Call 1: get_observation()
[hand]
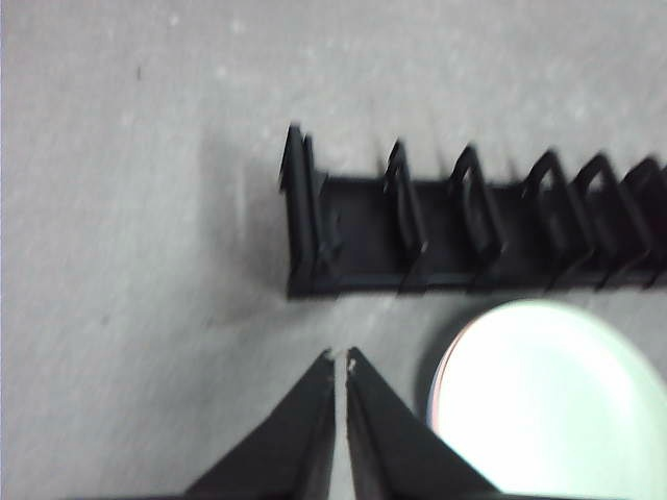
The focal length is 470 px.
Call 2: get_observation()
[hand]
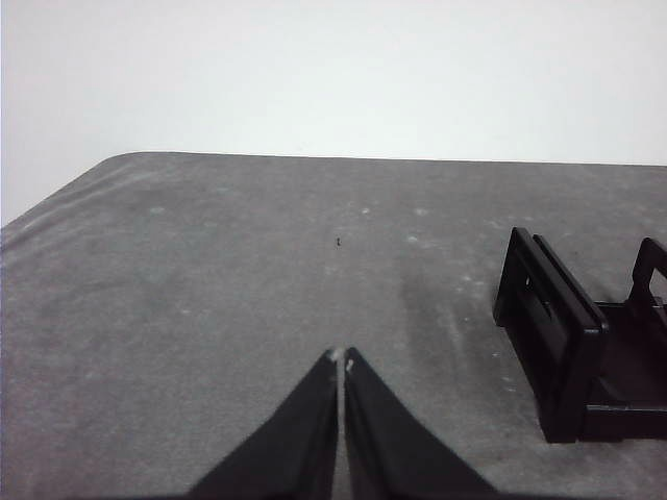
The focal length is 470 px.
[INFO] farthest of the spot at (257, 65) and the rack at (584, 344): the spot at (257, 65)
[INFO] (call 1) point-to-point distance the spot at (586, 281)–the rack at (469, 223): 119 mm
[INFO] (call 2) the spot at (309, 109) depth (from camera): 703 mm
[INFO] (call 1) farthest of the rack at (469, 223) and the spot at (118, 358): the rack at (469, 223)
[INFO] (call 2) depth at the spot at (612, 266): 447 mm
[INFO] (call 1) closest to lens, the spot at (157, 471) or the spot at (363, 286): the spot at (157, 471)
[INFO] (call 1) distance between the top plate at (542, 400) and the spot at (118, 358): 327 mm
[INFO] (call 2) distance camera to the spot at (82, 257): 445 mm
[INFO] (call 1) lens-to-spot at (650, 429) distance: 385 mm
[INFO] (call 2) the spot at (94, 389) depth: 298 mm
